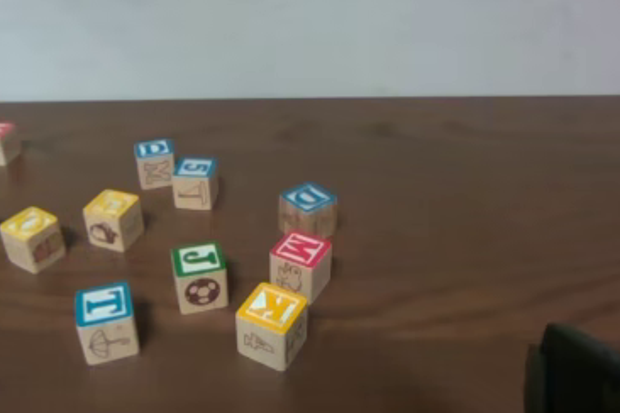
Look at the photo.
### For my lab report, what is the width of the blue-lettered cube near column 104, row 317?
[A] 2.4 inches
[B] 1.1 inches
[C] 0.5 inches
B

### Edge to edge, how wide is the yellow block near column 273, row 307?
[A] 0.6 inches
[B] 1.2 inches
B

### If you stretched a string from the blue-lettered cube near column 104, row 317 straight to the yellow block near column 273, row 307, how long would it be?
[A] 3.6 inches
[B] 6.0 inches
A

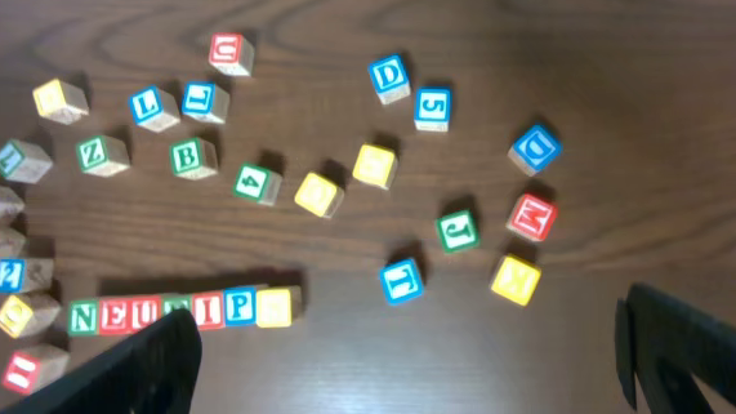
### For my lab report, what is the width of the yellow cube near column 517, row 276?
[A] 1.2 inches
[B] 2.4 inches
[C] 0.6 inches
A

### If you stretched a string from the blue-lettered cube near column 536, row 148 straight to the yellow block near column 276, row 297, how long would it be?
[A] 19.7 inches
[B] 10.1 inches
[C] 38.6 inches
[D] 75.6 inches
B

